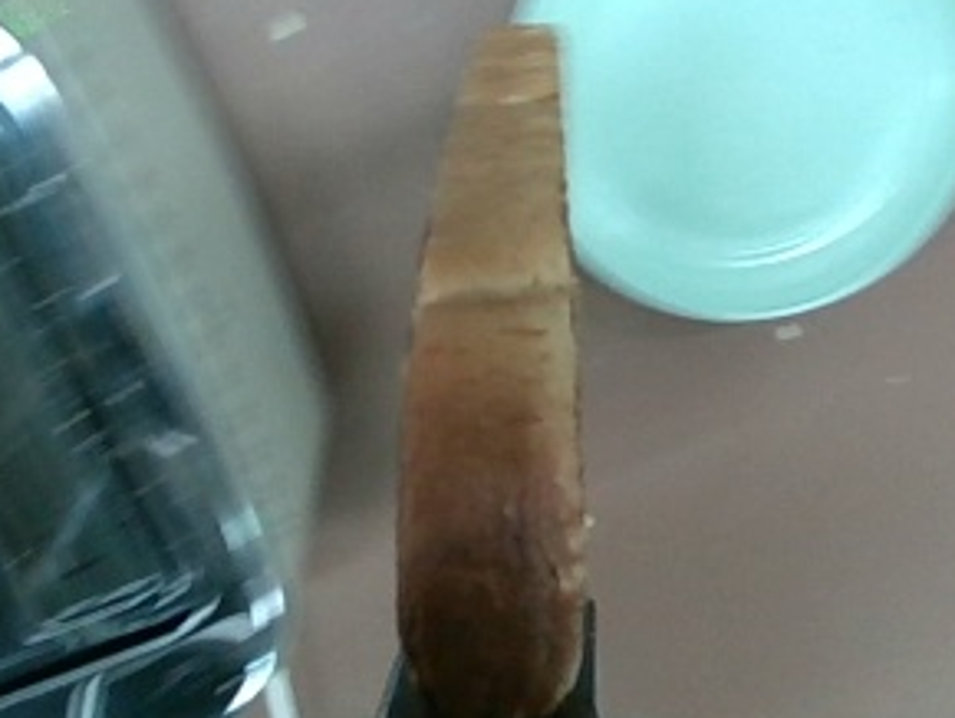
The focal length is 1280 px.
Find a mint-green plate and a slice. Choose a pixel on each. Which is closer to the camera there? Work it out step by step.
Mint-green plate: at (772, 8), depth ≈ 53.2 cm
Slice: at (492, 466), depth ≈ 12.1 cm
Compare the depths: 12.1 < 53.2
Closer: slice
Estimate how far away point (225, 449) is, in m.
0.37
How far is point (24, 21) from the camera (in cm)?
34.4
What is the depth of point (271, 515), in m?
0.39
